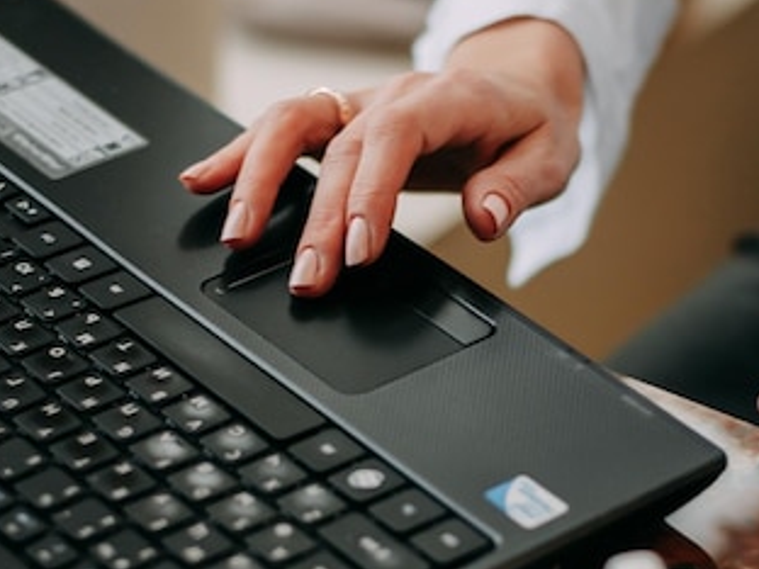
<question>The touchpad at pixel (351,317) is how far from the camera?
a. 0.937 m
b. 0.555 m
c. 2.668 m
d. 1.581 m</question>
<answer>a.</answer>
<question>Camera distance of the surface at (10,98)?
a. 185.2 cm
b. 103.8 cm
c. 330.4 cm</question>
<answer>b.</answer>
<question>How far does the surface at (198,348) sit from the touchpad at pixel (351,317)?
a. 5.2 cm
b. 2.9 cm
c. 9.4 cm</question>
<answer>a.</answer>
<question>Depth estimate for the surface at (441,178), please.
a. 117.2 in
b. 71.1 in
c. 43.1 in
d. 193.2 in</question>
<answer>c.</answer>
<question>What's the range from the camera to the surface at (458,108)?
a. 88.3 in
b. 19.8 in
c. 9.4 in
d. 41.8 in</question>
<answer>d.</answer>
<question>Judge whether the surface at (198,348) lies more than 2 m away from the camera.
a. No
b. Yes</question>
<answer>a.</answer>
